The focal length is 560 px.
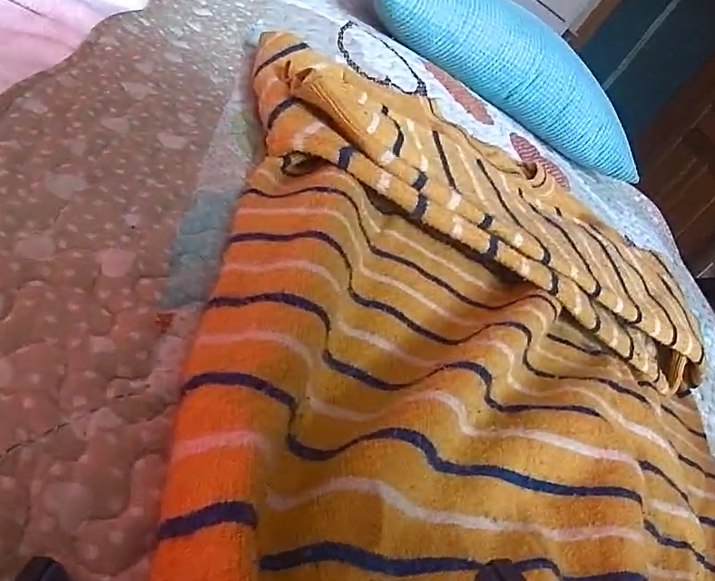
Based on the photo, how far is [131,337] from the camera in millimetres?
157

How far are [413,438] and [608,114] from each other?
2.284 ft

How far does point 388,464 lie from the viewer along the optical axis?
152 mm

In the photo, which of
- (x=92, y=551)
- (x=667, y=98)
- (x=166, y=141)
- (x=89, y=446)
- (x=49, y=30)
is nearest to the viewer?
(x=92, y=551)

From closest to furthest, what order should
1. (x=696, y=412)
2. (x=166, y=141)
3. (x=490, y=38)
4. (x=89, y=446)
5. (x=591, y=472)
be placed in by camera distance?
1. (x=89, y=446)
2. (x=591, y=472)
3. (x=166, y=141)
4. (x=696, y=412)
5. (x=490, y=38)

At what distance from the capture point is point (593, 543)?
0.628ft

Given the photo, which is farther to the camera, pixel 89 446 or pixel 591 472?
pixel 591 472

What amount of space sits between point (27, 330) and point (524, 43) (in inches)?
26.22

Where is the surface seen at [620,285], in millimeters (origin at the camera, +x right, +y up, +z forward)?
(178, 11, 349)

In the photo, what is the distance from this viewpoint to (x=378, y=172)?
275 millimetres

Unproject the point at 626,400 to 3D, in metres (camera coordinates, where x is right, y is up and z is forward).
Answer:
(0.150, -0.053, 0.279)

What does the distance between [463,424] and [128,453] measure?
0.378ft

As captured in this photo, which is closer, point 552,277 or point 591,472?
point 591,472

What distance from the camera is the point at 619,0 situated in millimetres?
2464

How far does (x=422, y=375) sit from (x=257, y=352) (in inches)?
3.07

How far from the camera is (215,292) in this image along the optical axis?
0.18 metres

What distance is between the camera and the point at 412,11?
583mm

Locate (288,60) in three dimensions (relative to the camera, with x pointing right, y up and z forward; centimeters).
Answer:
(-3.8, 14.8, 33.2)

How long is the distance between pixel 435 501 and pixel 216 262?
117 millimetres

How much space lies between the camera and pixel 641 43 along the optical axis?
2.82 meters

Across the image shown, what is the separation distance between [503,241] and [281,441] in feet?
0.68

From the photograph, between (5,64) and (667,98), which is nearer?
(5,64)

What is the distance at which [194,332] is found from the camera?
17.3cm
